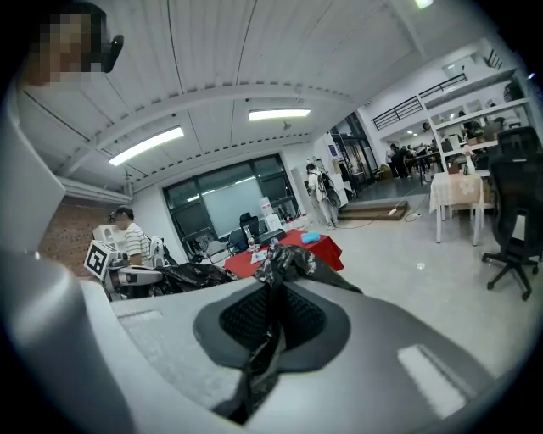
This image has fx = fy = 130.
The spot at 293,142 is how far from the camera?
3.70 meters
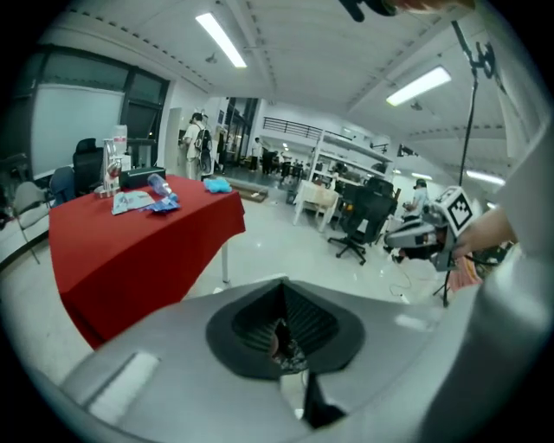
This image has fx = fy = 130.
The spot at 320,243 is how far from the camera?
1.95 meters
